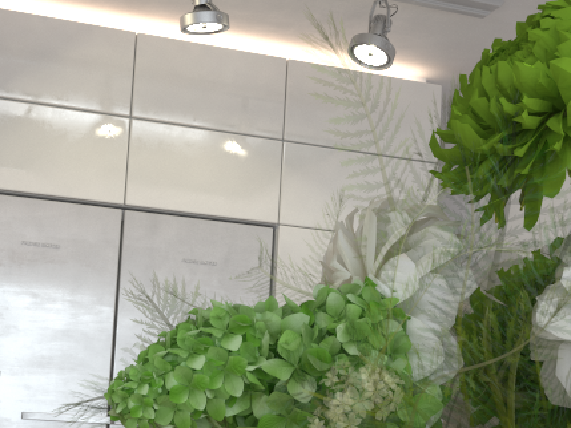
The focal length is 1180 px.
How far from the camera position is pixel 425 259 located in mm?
327

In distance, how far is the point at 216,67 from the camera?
14.0 feet

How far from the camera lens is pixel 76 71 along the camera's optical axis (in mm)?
4090

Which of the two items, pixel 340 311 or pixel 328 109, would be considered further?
pixel 328 109

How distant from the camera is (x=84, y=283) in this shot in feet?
13.1

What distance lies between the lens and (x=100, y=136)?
161 inches

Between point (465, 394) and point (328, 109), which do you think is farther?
point (328, 109)

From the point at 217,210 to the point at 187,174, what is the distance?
0.17m

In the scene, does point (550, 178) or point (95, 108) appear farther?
point (95, 108)

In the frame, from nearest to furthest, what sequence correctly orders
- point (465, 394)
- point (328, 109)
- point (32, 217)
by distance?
1. point (465, 394)
2. point (32, 217)
3. point (328, 109)

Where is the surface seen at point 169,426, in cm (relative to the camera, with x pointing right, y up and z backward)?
(-3, -5, -30)

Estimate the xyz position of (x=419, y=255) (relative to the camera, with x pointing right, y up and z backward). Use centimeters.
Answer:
(4, -1, -33)

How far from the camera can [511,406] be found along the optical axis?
0.97 feet

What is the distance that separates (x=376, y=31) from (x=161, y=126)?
2.86ft

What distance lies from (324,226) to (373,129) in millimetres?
3983

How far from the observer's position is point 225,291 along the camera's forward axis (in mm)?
4158

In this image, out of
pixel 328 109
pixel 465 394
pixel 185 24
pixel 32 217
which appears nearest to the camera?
pixel 465 394

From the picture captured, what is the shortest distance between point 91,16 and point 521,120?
408cm

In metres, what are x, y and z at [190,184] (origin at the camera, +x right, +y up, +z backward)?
(-0.33, 0.10, -4.17)

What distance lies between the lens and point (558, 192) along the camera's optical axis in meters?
0.30

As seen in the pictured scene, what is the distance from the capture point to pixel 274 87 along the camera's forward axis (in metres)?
4.34

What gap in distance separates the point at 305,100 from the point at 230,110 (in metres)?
0.29

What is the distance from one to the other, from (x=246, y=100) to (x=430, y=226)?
3.99 metres
